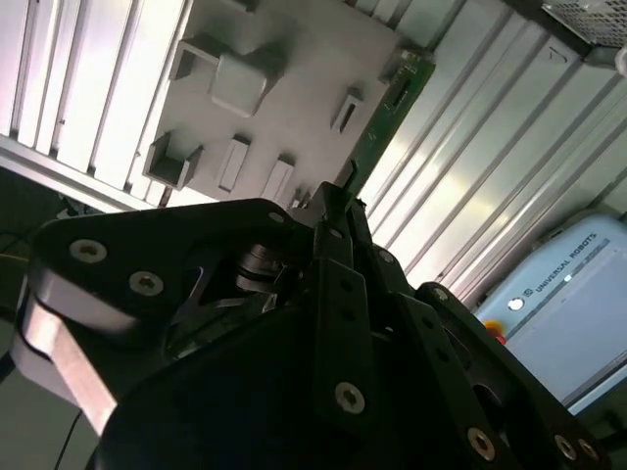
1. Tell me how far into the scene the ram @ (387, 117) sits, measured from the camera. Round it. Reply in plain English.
Maybe 16cm.
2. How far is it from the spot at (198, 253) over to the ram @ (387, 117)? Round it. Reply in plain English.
I get 10cm.
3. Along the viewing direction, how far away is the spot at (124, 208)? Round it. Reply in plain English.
About 43cm from the camera.
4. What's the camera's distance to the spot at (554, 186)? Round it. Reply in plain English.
About 39cm from the camera.
